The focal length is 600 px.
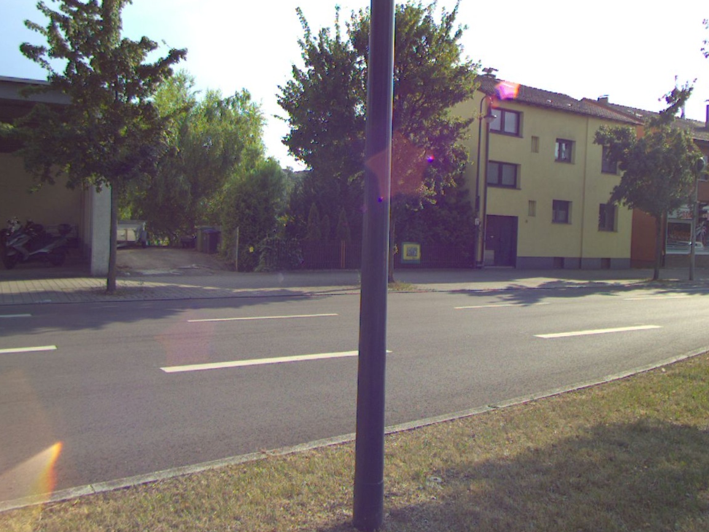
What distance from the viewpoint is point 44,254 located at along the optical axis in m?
18.6

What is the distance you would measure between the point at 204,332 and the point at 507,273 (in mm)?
16312

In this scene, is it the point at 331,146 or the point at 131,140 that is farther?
the point at 331,146

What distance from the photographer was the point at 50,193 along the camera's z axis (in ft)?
108

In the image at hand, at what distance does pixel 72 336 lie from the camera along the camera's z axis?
25.9ft

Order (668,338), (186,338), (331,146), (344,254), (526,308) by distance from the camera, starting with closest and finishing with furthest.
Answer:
(186,338), (668,338), (526,308), (331,146), (344,254)

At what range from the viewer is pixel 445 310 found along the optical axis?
12190mm

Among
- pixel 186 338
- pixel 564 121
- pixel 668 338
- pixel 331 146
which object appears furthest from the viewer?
pixel 564 121

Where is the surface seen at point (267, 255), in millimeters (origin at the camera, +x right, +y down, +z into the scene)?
(-2992, -361, 20547)

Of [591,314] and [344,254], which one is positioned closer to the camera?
[591,314]

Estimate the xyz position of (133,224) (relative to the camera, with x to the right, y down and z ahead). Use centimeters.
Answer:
(-905, -162, 2424)

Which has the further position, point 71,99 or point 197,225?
point 197,225

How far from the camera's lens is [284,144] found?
1675cm

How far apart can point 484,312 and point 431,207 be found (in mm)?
13343

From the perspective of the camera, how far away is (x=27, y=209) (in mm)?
32576

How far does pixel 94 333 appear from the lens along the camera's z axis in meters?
8.34

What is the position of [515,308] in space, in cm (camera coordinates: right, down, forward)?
(333, 83, 1285)

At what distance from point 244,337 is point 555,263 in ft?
75.6

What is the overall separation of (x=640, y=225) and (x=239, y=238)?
75.3 ft

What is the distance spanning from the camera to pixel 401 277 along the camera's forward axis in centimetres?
1863

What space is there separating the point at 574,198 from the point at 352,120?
1663 cm

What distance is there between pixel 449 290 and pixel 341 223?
7449mm

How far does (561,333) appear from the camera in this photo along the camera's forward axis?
971 centimetres
